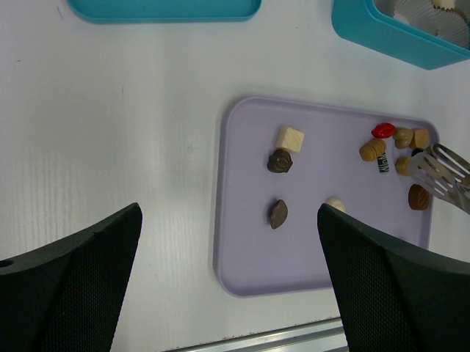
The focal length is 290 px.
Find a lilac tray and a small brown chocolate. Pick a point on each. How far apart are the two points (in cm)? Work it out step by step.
Lilac tray: pixel (260, 260), depth ≈ 33.0 cm
Small brown chocolate: pixel (277, 212), depth ≈ 31.9 cm
Gap in the image plane ≈ 6.0 cm
Depth gap = 33.0 − 31.9 = 1.1 cm
Straight-line distance = √(gap in the image plane² + depth gap²) = √(6.0² + 1.1²) = 6.1 cm
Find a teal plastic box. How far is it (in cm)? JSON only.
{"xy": [360, 23], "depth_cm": 31.0}
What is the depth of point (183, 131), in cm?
29.2
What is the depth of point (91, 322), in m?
0.097
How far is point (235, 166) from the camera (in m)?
0.311
